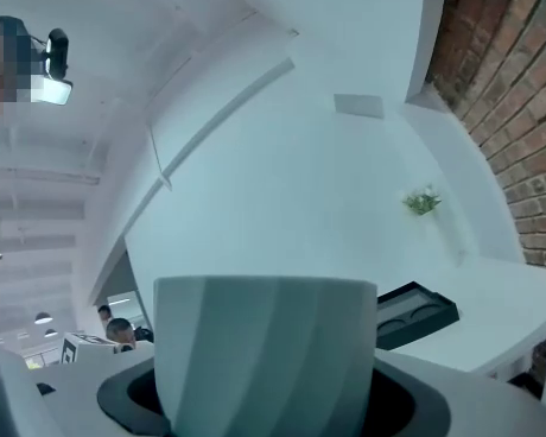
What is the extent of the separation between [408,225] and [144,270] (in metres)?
2.036

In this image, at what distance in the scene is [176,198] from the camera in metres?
1.285

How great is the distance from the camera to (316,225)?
83.9cm

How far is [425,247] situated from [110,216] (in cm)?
291.5

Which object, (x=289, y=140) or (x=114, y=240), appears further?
(x=114, y=240)

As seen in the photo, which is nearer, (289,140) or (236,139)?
(289,140)

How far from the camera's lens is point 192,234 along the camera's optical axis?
1173 mm

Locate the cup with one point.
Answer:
(265, 385)

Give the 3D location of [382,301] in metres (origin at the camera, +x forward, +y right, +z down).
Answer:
(0.547, 0.405, 0.285)

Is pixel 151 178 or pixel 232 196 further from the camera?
pixel 151 178

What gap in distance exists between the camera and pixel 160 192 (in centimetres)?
138.7

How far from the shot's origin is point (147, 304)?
140.6 centimetres

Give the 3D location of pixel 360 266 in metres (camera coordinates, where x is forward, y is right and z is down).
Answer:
(0.732, 0.391, 0.204)

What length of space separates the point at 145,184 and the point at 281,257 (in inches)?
55.58

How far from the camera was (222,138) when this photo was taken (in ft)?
3.755

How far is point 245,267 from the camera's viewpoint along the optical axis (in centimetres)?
97.3

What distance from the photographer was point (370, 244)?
28.62 inches

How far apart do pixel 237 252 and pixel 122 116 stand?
216.3cm
